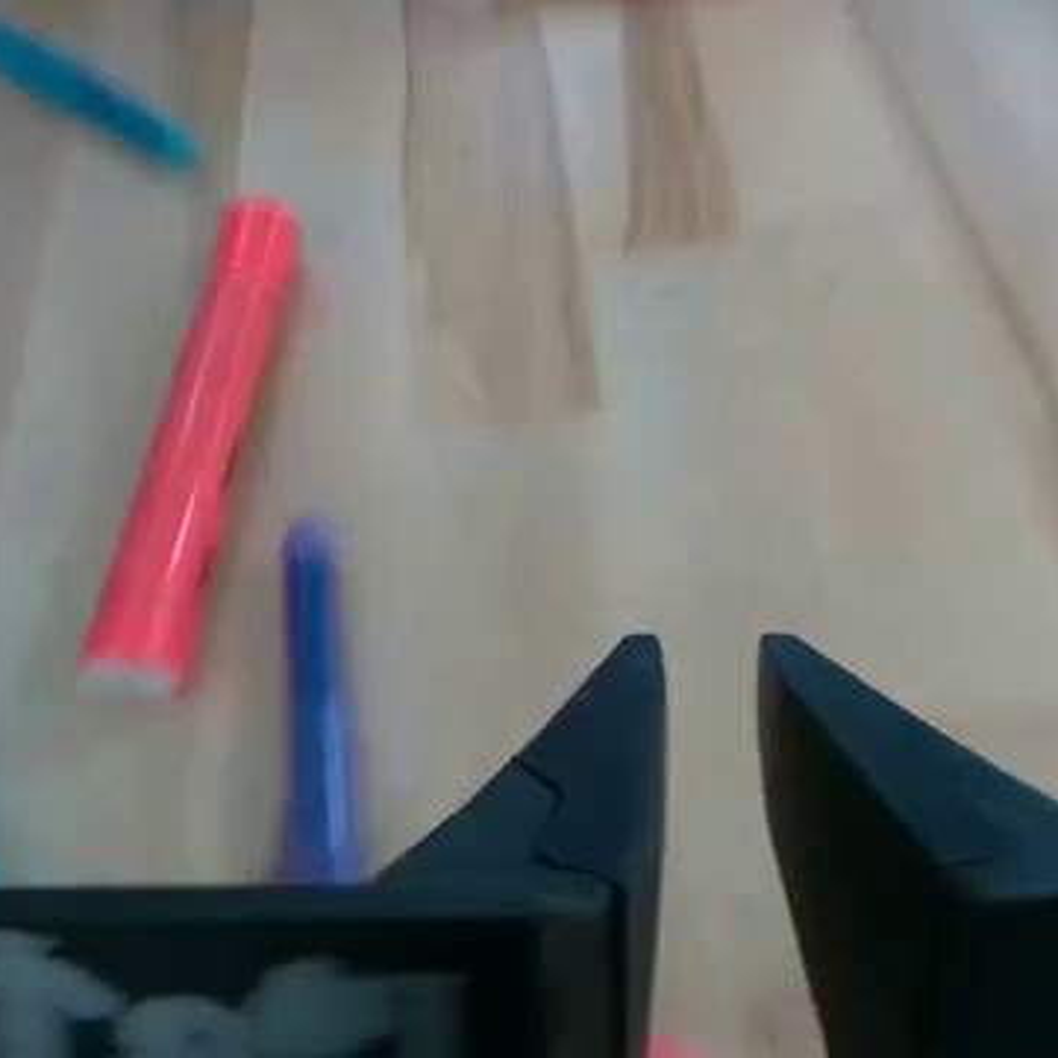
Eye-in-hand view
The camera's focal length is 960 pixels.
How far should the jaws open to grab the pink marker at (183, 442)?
1.7 cm
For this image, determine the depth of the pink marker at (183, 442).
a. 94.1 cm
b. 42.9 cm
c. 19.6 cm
c.
